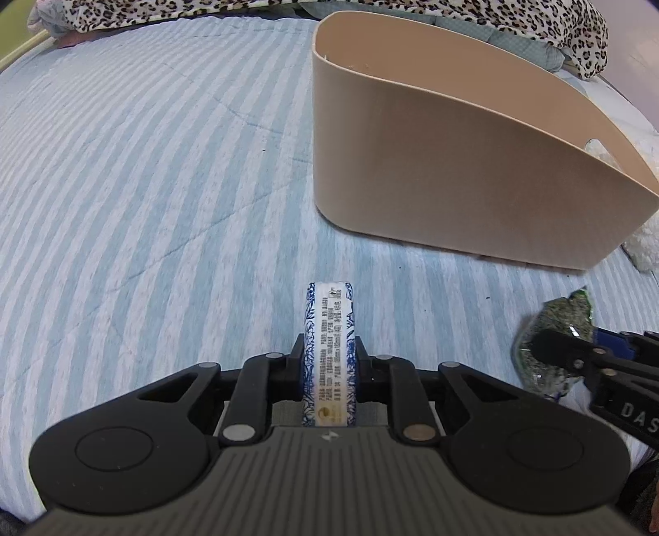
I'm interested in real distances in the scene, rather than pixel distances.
1. what is distance between point [393, 18] and point [333, 392]
30cm
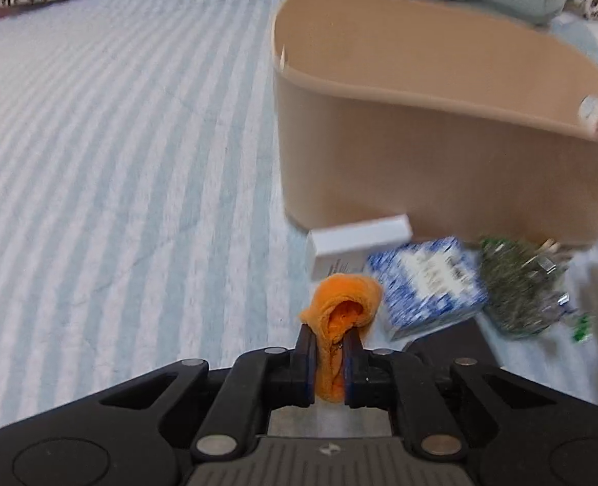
2. what is distance between point [227, 248] and point [230, 170]
7cm
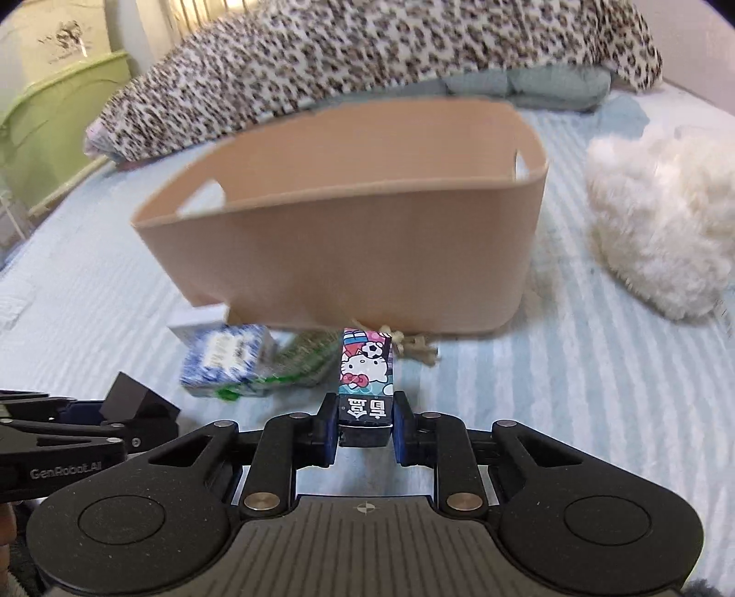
3. what is distance between point [427, 83] and point [556, 305]
59cm
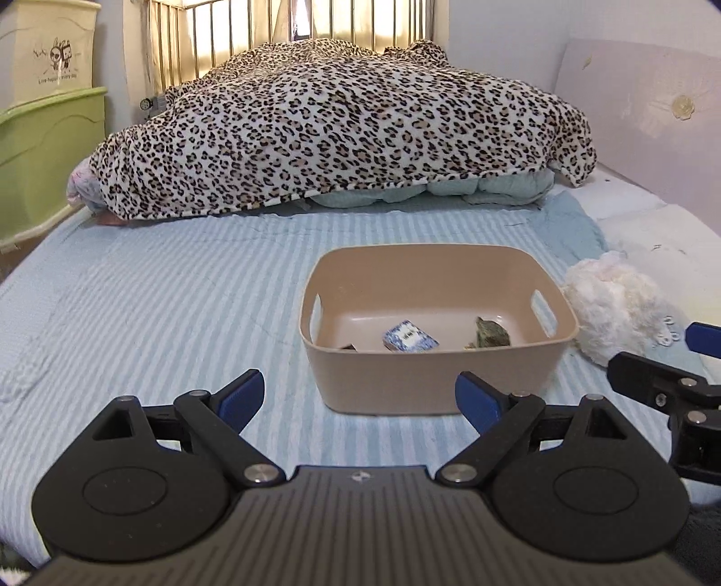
4. what is distance between point [311, 226] and point [147, 441]
70cm
